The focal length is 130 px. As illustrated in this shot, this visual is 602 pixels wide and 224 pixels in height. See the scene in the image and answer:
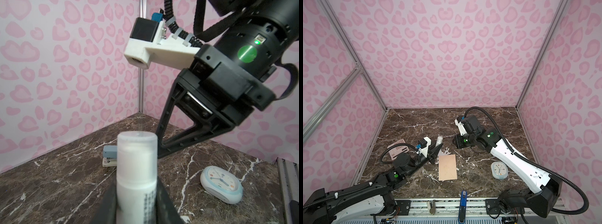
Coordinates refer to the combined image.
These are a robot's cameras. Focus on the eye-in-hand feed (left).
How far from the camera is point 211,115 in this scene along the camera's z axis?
0.12 m

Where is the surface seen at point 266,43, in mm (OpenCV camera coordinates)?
(101, -56, 122)

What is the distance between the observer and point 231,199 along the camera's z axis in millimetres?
362

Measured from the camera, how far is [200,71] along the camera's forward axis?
0.12 meters

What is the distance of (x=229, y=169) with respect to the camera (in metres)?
0.49

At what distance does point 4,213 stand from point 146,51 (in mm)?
502

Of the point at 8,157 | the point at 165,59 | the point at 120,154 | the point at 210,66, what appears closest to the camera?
the point at 120,154

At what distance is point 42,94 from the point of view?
45.5 centimetres

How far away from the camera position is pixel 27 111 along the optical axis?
1.404 feet

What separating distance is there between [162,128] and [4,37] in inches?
22.32

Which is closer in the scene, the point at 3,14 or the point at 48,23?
the point at 3,14

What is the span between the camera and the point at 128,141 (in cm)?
7.2

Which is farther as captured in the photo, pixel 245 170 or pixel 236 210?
pixel 245 170

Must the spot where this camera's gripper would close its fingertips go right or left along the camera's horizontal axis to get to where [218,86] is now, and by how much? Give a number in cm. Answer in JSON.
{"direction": "right", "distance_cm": 6.7}

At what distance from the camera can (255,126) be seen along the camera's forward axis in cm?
59.5

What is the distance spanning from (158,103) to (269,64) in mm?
737

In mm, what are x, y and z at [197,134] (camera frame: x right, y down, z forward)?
(47, 21, 132)

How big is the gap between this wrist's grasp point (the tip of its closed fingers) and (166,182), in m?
0.36

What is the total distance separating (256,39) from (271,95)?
52 millimetres

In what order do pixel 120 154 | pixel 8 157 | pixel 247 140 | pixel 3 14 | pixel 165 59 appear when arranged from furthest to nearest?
pixel 247 140 > pixel 8 157 > pixel 3 14 > pixel 165 59 > pixel 120 154

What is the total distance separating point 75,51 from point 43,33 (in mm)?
121

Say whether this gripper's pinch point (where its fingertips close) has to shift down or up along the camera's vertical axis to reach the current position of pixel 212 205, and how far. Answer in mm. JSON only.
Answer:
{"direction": "down", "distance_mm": 188}

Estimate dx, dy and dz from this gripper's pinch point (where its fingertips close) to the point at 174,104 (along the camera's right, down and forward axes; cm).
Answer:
(3.6, -5.8, 3.9)

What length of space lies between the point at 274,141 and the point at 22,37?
101.4 centimetres

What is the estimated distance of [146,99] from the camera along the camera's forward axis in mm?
917

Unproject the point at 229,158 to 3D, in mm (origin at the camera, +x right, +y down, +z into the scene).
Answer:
(318, 174, 544)

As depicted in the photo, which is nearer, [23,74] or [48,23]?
[23,74]
